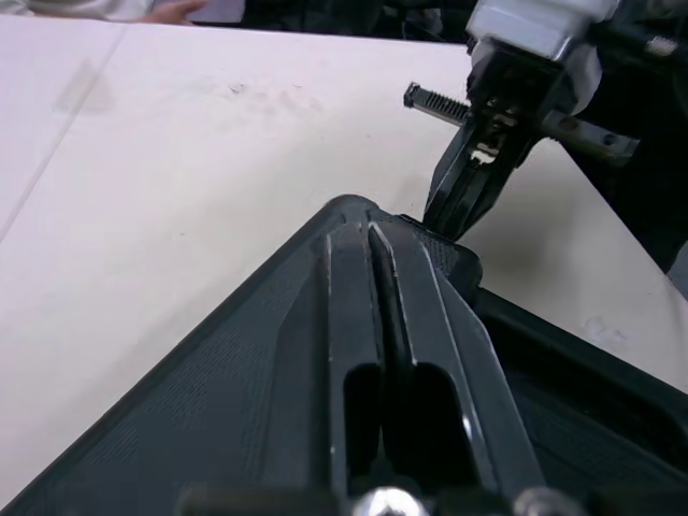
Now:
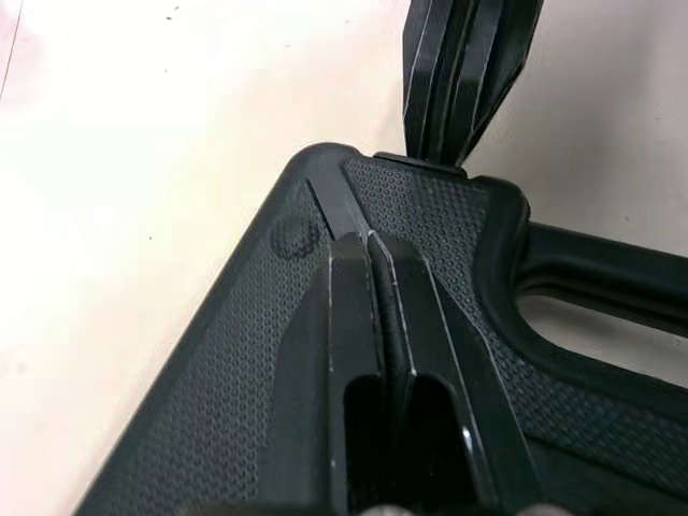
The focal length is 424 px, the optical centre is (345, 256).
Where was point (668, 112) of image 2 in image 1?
[596, 278]
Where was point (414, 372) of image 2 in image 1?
on the gripper
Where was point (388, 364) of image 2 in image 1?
on the gripper
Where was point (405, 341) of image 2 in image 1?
on the gripper
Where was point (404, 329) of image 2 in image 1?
on the gripper
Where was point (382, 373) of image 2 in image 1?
on the gripper
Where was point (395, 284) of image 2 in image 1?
on the gripper
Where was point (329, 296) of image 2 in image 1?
on the gripper
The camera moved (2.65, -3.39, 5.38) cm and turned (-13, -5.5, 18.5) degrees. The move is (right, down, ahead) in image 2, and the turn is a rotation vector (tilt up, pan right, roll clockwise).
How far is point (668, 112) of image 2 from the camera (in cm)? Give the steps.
In image 1: (596, 278)
Lens distortion: small
Without the rotation = (596, 278) rotated by (13, 5.5, -18.5) degrees = (642, 84)
Shift in y = 84 - 112 = -28 px
Pixels from centre = 84 - 256 = -172 px
Depth = (focal length * move down - pixels from centre * move ahead) / shift = (424 * (-3.39) - (-172) * 5.38) / (-28) = (-1437.36 - (-925.36)) / (-28) = -512 / (-28) = 18.3 cm
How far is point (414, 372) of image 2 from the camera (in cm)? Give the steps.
In image 1: it moves with the camera, so can't triangulate
Depth by eye ~ 5.8 cm
